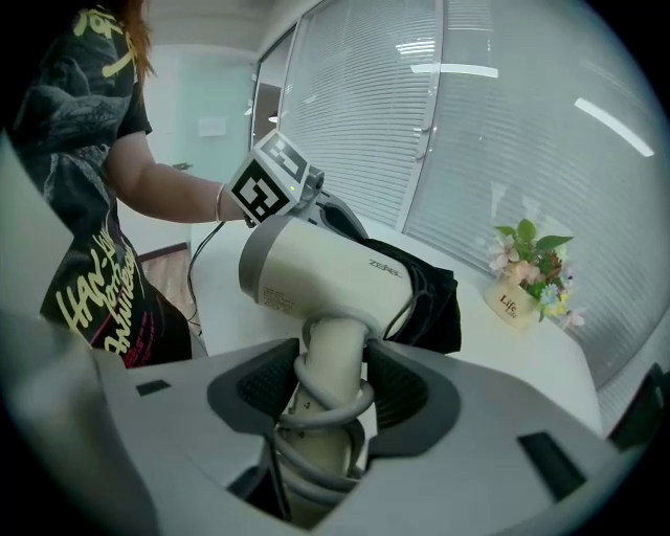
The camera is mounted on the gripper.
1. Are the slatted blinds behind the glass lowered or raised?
Lowered
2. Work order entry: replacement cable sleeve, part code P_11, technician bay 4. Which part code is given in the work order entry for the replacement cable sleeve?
The part code given in the work order entry is P_11.
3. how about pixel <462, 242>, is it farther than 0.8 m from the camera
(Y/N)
N
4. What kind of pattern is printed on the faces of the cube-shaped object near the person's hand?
Black-and-white square markers
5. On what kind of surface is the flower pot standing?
The flower pot is standing on a smooth white tabletop.
